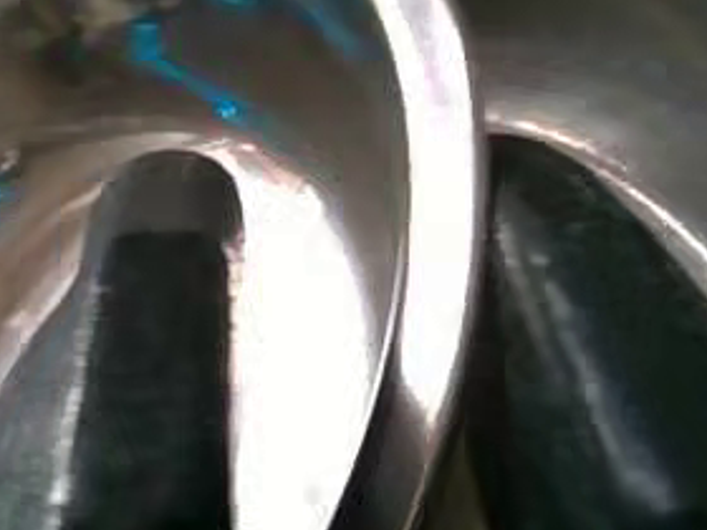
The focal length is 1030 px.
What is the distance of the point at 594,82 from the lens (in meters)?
0.15

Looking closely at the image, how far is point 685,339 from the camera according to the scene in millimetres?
69

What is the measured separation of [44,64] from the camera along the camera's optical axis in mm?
152

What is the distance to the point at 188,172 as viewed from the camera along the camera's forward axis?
8.8 centimetres

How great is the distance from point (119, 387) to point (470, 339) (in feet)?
0.08

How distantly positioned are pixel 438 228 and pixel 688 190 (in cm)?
7.3

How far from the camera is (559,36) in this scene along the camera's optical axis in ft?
0.49

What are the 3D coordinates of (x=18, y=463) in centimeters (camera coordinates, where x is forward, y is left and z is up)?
(6.0, 2.1, -1.2)

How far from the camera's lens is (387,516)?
69mm

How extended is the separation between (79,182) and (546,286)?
0.11 m

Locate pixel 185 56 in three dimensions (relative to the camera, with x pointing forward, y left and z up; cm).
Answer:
(14.4, 2.5, 3.1)

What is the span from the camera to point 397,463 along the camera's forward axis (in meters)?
0.07

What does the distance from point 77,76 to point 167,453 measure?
10.7cm

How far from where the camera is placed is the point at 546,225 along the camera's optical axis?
0.08 metres

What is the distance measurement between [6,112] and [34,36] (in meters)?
0.02

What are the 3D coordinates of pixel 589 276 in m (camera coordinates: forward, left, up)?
(0.072, -0.016, -0.001)

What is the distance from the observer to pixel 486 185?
0.08m
